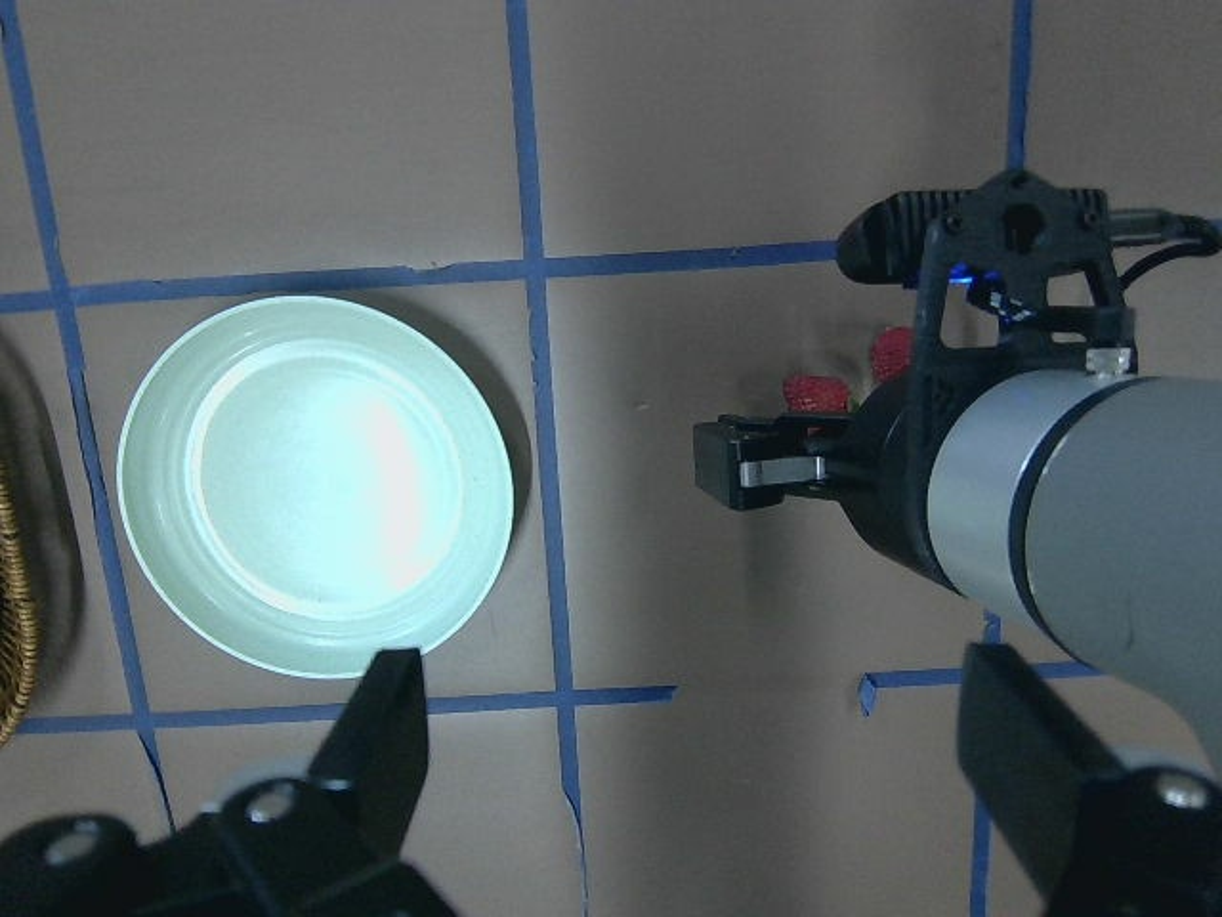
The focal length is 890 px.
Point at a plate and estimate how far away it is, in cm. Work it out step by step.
Position in the image: (316, 486)
Edges: (135, 546), (494, 423)
Size in the image = √((494 - 135)² + (546 - 423)²) = 379 px
Physical size ≈ 19.6 cm
Distance = focal length · physical size / size in the image = 890 · 19.6 / 379 = 46.0 cm
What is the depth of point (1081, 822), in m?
0.108
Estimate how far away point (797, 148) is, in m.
0.435
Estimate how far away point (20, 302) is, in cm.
44.9
